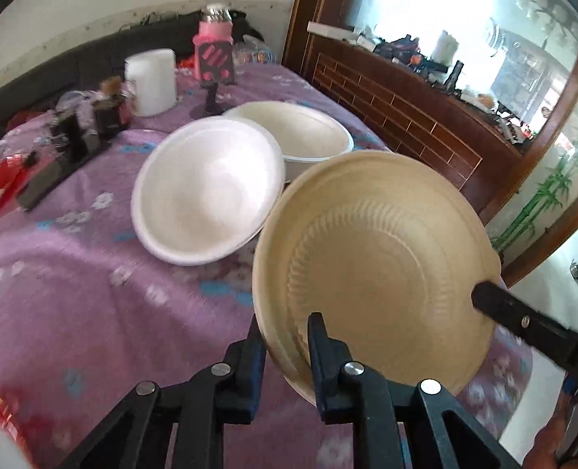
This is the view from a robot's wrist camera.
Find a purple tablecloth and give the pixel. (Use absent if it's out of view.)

<86, 298>

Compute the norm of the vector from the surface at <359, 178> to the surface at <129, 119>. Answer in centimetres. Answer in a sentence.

They're about 37 cm apart.

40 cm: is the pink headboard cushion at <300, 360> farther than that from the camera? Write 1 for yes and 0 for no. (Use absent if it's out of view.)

absent

